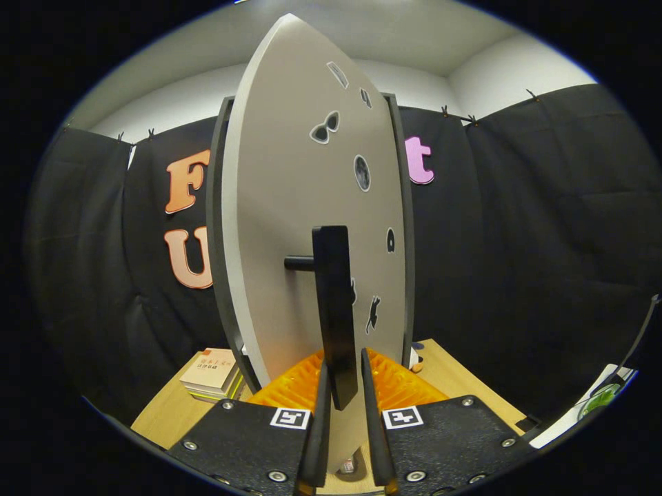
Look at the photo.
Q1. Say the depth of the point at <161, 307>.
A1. 77.6 centimeters.

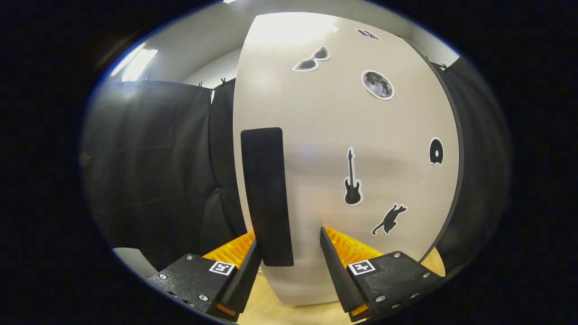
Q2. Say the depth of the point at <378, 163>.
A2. 13.3 centimeters.

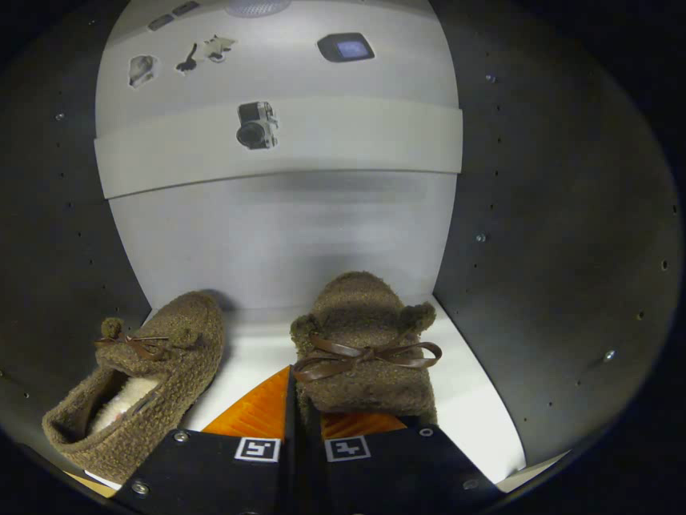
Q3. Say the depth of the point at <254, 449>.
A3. 5.6 centimeters.

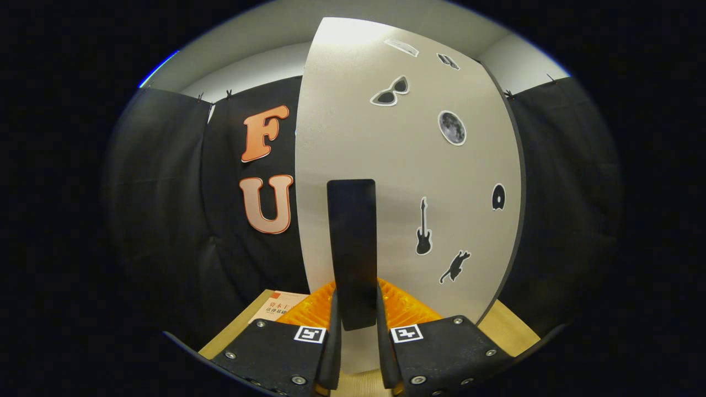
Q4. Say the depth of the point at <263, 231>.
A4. 74.9 centimeters.

